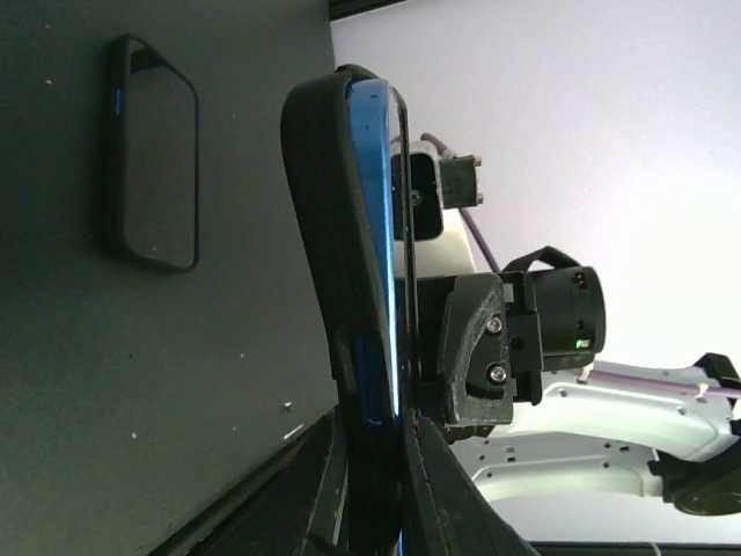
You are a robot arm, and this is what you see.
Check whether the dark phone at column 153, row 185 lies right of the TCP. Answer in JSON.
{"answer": false}
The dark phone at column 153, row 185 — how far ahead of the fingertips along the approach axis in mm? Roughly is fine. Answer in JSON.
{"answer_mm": 215}
